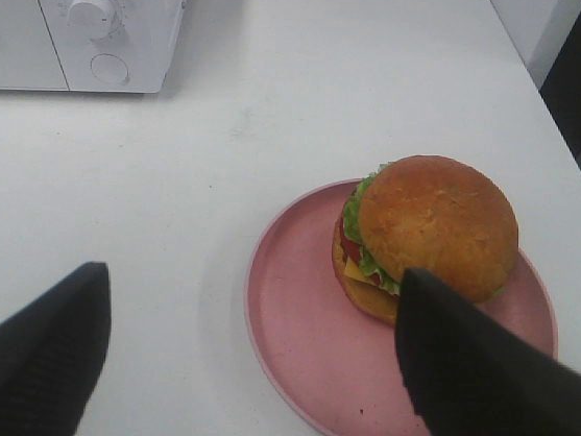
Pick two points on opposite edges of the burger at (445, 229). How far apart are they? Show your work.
True size ≈ 12.1 cm
Edges: (332, 257), (513, 213)
Size in pixels = sqrt((513 - 332)^2 + (257 - 213)^2) = 186 px
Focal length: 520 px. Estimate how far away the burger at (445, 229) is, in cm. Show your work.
Distance = focal length * true size / size in pixels = 520 * 12.1 / 186 = 33.8 cm
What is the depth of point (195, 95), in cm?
55.0
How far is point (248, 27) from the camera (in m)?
0.64
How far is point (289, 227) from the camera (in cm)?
41.1
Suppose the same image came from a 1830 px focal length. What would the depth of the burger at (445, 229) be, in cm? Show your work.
Distance = focal length * true size / size in pixels = 1830 * 12.1 / 186 = 119.0 cm
